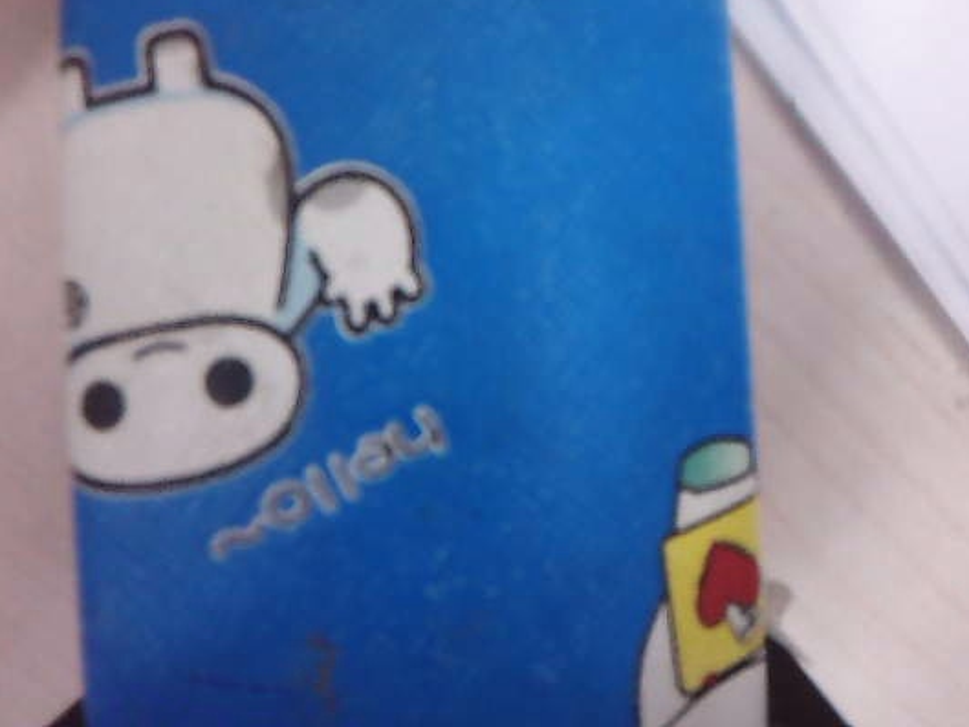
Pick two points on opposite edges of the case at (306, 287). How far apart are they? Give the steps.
Real size ≈ 6.1 cm
Endpoints: (63, 290), (744, 284)
Apparent size = √((744 - 63)² + (290 - 284)²) = 681 px
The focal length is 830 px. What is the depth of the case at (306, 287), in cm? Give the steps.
Distance = focal length × real size / apparent size = 830 × 6.1 / 681 = 7.4 cm
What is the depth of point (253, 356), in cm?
7.4
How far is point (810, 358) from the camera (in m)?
0.122
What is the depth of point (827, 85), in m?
0.118
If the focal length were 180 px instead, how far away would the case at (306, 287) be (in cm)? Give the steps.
Distance = focal length × real size / apparent size = 180 × 6.1 / 681 = 1.6 cm
